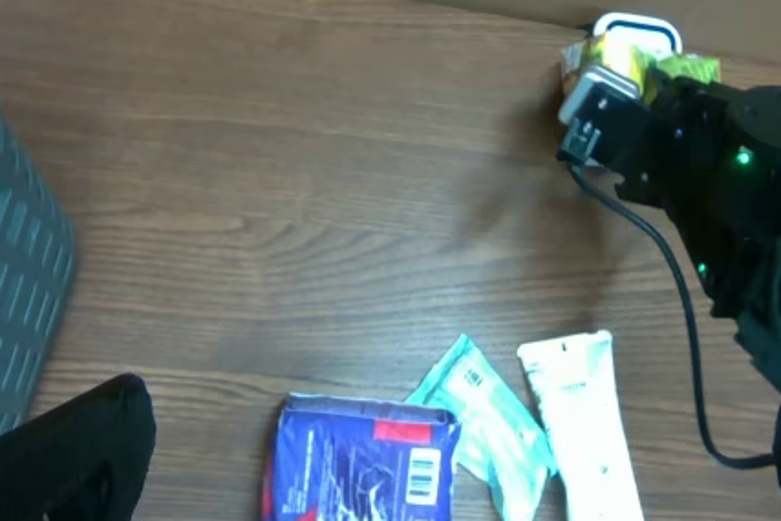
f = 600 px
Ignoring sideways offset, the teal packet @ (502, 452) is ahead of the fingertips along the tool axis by 241 millimeters.
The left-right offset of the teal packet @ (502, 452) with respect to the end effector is 34 millimeters right.
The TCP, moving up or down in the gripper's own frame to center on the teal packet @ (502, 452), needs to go 290 millimeters down.
